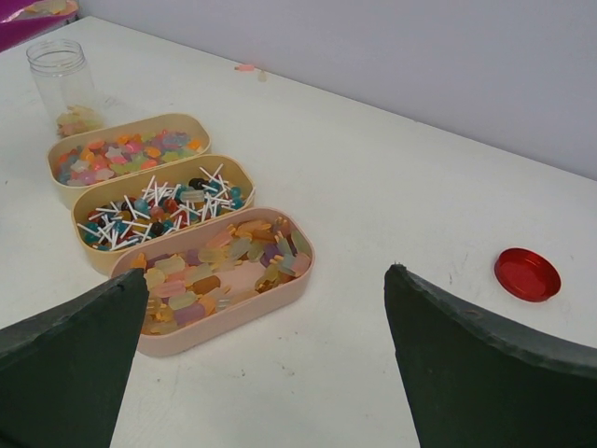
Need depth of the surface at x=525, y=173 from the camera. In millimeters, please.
592 millimeters.
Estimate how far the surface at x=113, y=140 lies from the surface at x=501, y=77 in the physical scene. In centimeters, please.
52.2 centimeters.
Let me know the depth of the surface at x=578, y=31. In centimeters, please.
49.9 centimeters.
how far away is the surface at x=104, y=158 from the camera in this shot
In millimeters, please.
472 millimeters.
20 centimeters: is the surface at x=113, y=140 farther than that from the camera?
Yes.
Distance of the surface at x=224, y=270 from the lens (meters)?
0.410 meters.
